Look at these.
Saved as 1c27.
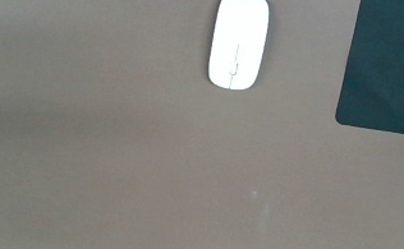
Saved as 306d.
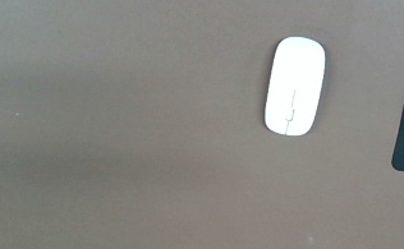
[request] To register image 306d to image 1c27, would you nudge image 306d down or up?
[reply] Up
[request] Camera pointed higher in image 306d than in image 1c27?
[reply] Yes
